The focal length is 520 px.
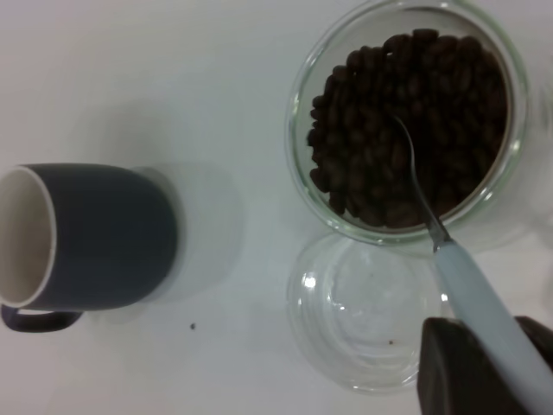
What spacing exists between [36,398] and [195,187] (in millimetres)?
235

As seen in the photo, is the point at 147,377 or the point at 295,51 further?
the point at 147,377

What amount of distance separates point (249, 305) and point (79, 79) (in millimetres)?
227

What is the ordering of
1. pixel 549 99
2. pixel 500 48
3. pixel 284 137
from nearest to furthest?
pixel 500 48 → pixel 549 99 → pixel 284 137

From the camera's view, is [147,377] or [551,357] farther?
[147,377]

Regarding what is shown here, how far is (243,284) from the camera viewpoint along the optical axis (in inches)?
12.27

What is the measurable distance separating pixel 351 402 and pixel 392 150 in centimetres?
14.2

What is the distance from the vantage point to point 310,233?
0.942 feet

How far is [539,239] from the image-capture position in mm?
224

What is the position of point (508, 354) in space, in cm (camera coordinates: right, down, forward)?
(5.2, 3.1, 11.6)

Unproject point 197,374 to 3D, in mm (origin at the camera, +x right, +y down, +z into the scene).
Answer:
(-47, 102, 330)

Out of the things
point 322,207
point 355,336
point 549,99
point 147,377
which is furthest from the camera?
point 147,377

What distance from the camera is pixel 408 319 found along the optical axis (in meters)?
0.255

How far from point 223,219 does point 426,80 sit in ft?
0.525

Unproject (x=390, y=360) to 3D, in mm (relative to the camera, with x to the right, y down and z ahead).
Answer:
(58, 73, 260)

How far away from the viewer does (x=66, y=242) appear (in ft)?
0.896

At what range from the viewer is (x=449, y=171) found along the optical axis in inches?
7.50

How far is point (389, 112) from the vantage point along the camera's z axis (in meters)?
0.204

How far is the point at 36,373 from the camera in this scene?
0.427m

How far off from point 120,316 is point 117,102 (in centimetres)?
15.3

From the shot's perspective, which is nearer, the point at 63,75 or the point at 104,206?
the point at 104,206

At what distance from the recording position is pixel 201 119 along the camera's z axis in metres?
0.334
